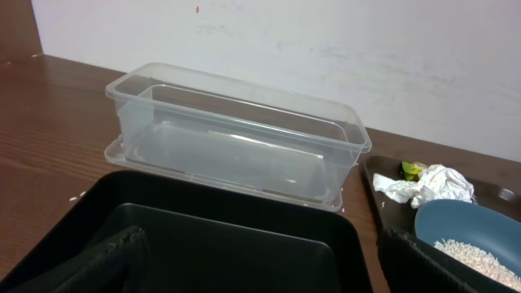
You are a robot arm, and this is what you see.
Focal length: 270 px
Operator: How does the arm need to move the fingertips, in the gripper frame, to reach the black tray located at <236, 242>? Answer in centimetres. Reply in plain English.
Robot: To get to the black tray located at <236, 242>: 2.7 cm left, 14.2 cm down and 13.6 cm forward.
